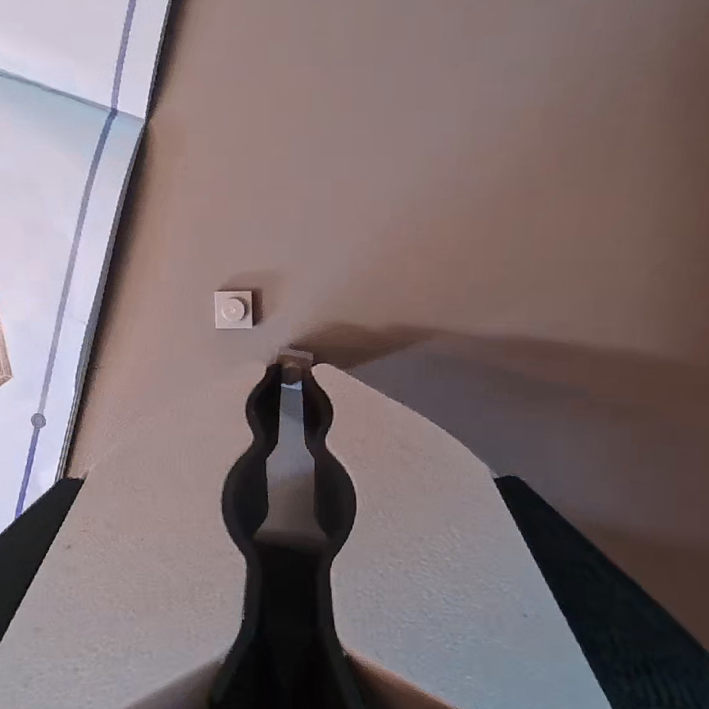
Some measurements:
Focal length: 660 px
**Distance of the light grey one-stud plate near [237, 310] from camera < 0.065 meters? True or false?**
false

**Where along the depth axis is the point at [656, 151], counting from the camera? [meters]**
I'd say 0.153 meters.

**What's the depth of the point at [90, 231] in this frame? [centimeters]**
Estimated at 13.6 centimeters.

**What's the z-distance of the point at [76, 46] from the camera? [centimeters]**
That's 13.3 centimeters.

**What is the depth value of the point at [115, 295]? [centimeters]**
It's about 14.1 centimeters away.

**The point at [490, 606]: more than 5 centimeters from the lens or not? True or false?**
true

